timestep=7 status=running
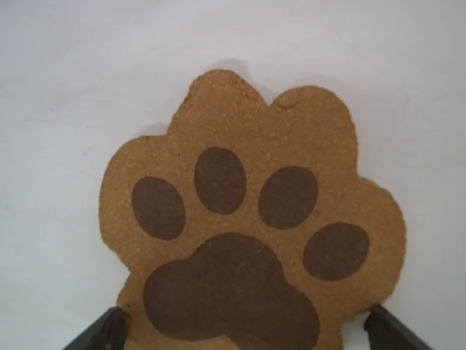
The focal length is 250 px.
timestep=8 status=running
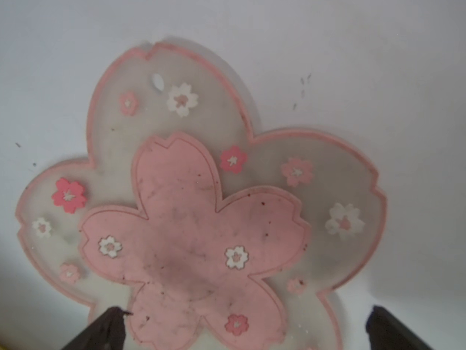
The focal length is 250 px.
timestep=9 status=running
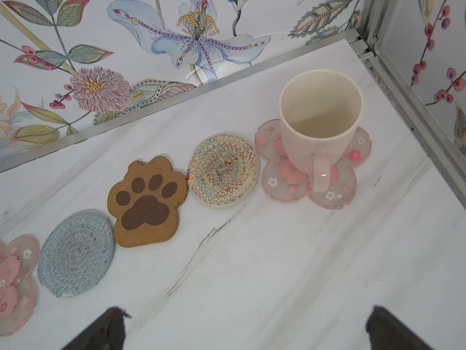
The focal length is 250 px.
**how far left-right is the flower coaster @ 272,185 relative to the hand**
4.1 centimeters right

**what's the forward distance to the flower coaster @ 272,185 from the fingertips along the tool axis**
Around 22.9 centimeters

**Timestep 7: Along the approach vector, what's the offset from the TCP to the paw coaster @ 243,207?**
Around 1.8 centimeters

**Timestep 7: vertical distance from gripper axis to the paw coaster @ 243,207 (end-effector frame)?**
3.6 centimeters up

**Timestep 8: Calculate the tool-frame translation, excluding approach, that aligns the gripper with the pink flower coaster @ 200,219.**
1.7 centimeters left, 2.7 centimeters up

